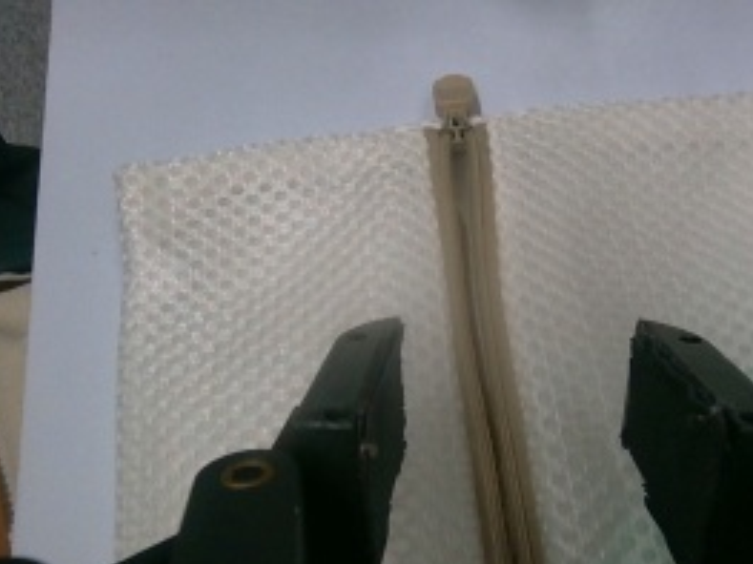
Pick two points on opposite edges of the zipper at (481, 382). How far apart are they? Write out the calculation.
Real size: about 1.1 cm
Edges: (462, 385), (513, 378)
Size in pixels = sqrt((513 - 462)^2 + (385 - 378)^2) = 51 px
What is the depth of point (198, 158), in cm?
15.5
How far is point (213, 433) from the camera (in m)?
0.13
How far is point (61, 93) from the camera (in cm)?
16.1
